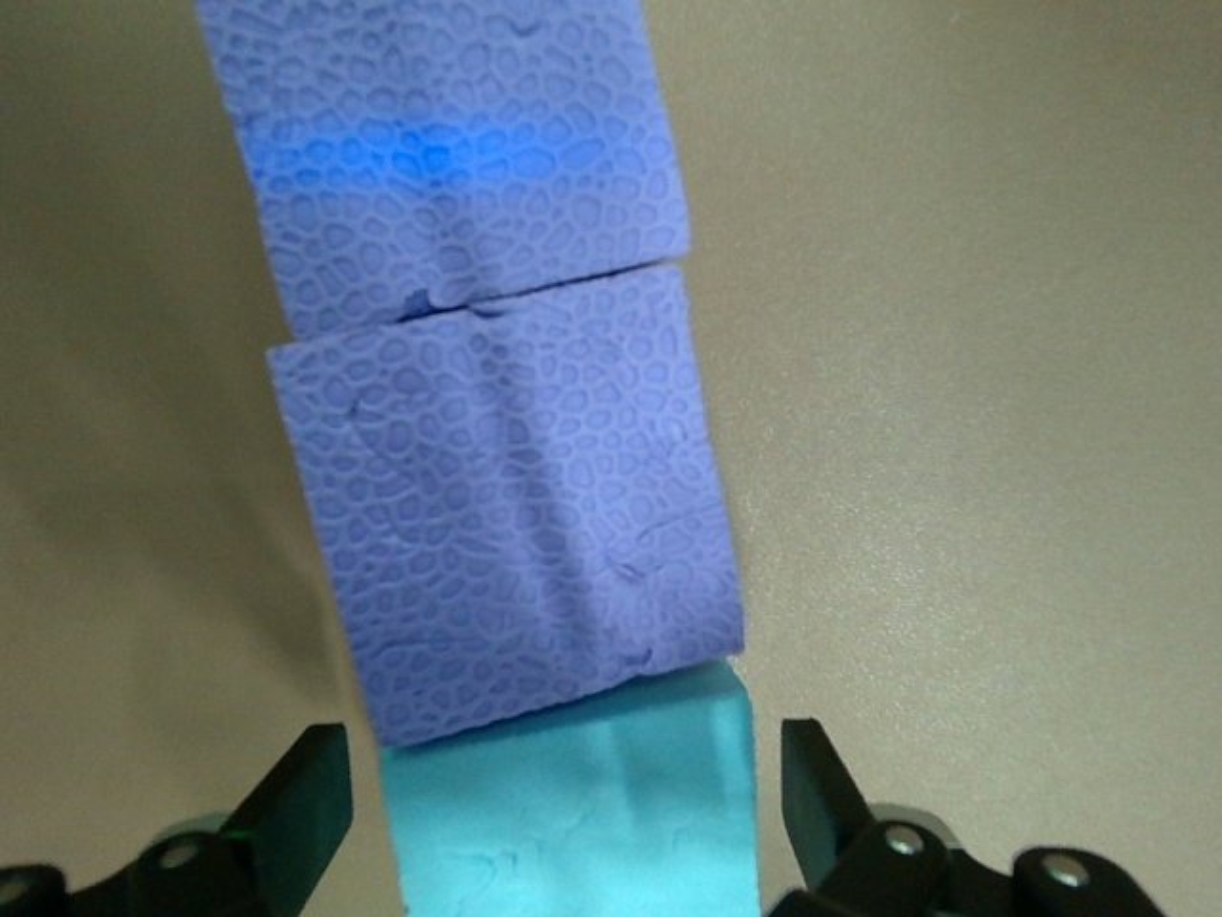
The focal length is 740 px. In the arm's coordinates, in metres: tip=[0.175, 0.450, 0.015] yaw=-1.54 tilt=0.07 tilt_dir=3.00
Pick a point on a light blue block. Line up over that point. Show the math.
Light blue block: pixel (608, 803)
Where the gripper would land: (566, 730)
Gap right in the image ~ 0.010 m
Gap up in the image ~ 0.013 m (measured parallel to the ground, though from here the point appears below the landing spot)
Image right, in the arm's axes = (cos(yaw), sin(yaw)) = (cos(-1.54), sin(-1.54)) = (0.031, -1.000)
Image up, in the arm's axes = (-sin(yaw), cos(yaw)) = (1.000, 0.031)
Move = gap right * image right + gap up * image up = 0.010 * (0.031, -1.000) + 0.013 * (1.000, 0.031) = (0.013, -0.010) m
Target = tip + move = (0.175, 0.450) + (0.013, -0.010) = (0.188, 0.440) m
Distance to move = sqrt(0.013**2 + (-0.010)**2) = 0.016 m
Lined up before the move (within 0.02 m)? 0.016 < 0.02, so yes
